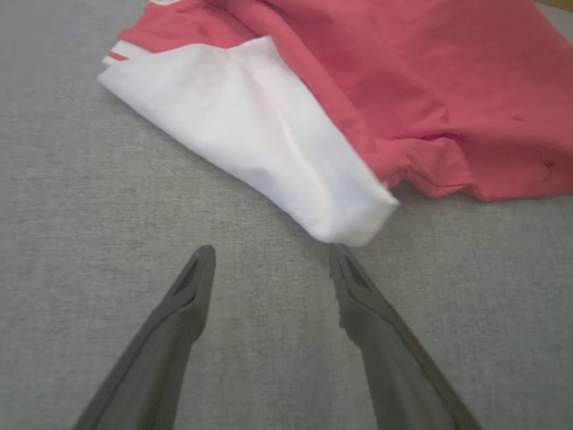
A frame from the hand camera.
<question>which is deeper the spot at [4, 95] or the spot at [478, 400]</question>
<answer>It would be the spot at [4, 95].</answer>
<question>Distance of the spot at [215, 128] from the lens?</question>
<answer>Roughly 0.133 metres from the viewpoint.</answer>
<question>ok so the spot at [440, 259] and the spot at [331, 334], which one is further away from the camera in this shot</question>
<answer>The farther one is the spot at [440, 259].</answer>
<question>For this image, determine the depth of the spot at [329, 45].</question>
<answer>0.157 metres from the camera.</answer>
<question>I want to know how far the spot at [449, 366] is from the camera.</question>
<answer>The depth is 0.120 metres.</answer>
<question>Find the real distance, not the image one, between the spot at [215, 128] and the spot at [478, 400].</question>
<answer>approx 0.162 metres</answer>
